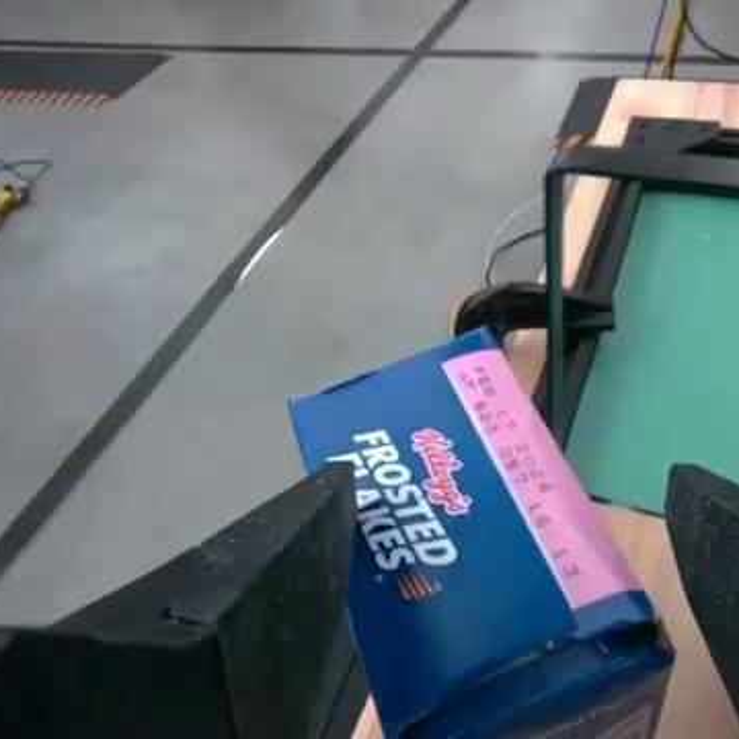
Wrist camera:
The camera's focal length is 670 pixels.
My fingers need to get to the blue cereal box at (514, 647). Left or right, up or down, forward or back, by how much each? left: 0 centimetres, down: 1 centimetre, back: 2 centimetres
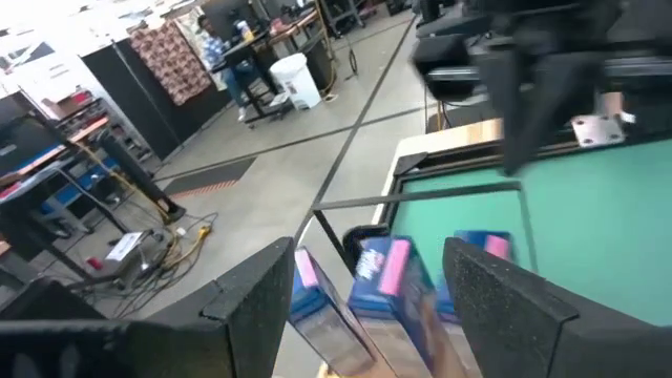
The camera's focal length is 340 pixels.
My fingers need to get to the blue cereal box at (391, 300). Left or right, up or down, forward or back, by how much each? right: 3 centimetres, down: 10 centimetres, forward: 11 centimetres
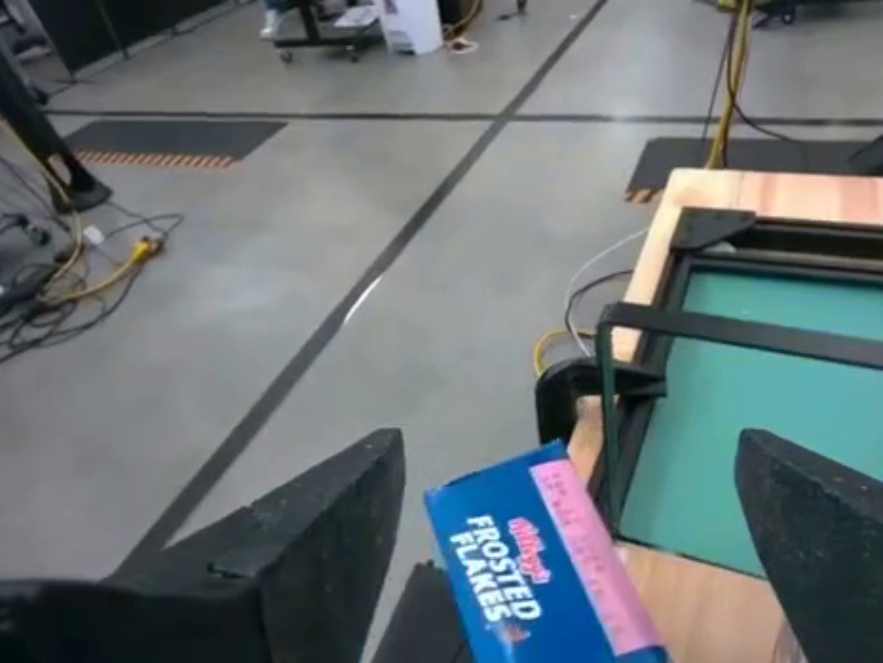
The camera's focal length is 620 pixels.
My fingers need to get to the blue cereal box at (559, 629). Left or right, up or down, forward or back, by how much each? left: 0 centimetres, down: 5 centimetres, forward: 1 centimetre
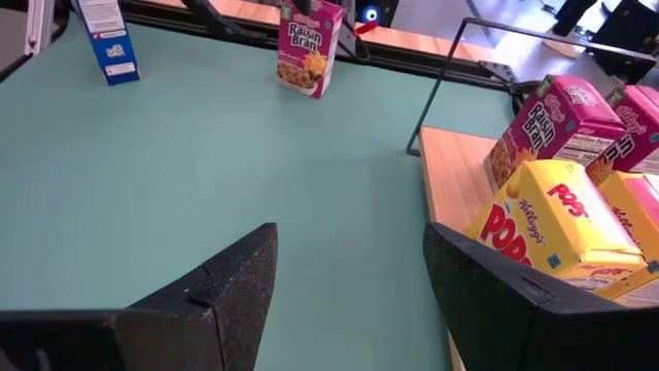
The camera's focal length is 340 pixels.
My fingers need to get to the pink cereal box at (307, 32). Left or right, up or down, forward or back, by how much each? left: 4 centimetres, up: 9 centimetres, forward: 38 centimetres
